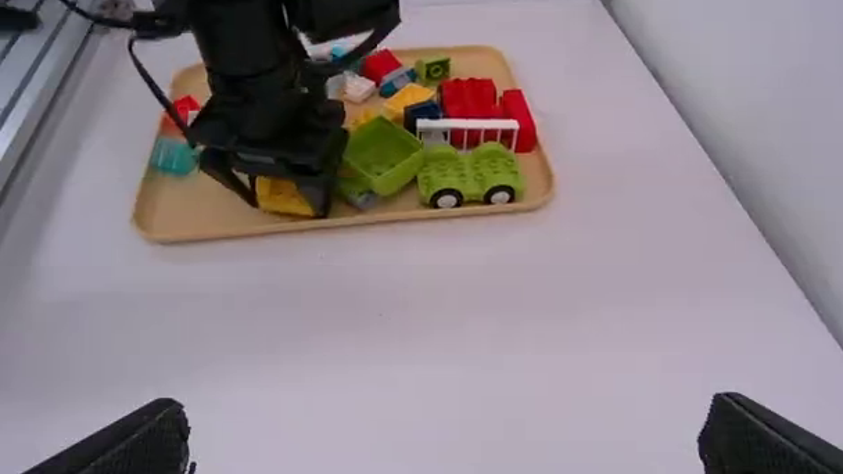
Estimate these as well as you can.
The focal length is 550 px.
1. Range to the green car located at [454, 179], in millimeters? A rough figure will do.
485 mm
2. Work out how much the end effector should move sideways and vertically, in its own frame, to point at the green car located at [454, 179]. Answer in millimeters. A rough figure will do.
5 mm to the right; 100 mm down
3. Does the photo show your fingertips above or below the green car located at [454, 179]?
below
